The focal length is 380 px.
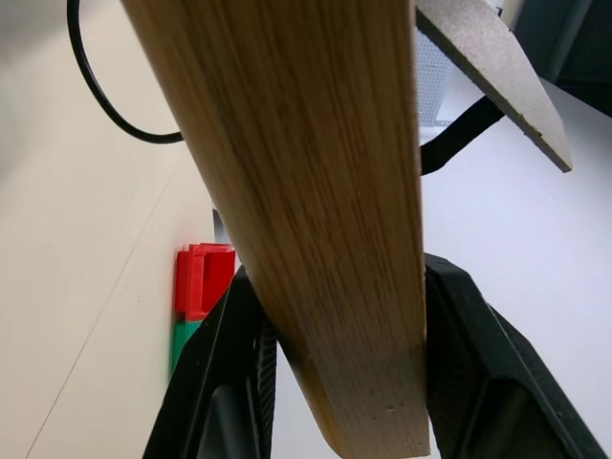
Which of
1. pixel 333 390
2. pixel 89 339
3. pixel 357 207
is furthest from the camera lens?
pixel 89 339

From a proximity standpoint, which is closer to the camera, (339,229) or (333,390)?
(339,229)

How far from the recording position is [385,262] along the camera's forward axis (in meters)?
0.058

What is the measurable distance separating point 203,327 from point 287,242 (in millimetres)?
23

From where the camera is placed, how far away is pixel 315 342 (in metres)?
0.068

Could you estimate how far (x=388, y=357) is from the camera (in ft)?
0.230

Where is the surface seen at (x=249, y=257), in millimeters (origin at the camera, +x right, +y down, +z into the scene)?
(-8, 4, 60)

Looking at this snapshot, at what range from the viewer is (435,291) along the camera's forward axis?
7.0cm

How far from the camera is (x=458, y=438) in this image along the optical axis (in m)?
0.062

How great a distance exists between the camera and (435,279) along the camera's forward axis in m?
0.071

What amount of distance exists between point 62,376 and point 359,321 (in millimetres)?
295

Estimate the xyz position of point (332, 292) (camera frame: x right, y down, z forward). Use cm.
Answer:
(0.5, 1.0, 6.1)

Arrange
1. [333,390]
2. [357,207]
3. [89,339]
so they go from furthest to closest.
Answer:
1. [89,339]
2. [333,390]
3. [357,207]

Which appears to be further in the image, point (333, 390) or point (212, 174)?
point (333, 390)

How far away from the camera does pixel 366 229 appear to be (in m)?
0.056

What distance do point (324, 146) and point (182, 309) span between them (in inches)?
20.71

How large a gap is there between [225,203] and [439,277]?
42mm

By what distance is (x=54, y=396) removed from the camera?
0.266m

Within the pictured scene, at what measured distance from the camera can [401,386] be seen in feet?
0.250

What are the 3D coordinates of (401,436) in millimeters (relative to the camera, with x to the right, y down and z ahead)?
(24, 51, 91)

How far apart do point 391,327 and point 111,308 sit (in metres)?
0.343

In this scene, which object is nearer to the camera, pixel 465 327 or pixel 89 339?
pixel 465 327
